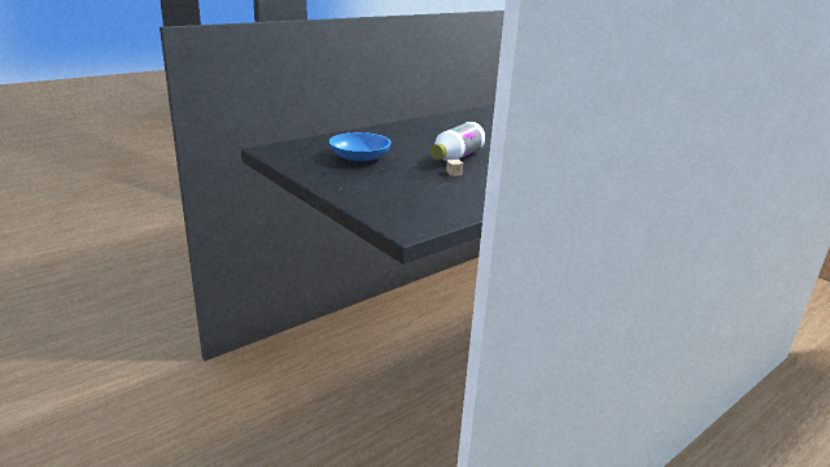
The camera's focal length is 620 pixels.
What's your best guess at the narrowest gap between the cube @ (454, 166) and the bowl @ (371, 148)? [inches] about 5 in
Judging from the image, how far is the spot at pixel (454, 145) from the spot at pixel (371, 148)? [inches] about 7 in
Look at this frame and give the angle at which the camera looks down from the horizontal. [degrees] about 26°
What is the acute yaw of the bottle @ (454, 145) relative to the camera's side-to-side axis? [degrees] about 56°
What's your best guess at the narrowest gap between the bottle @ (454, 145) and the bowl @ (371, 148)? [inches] about 3 in
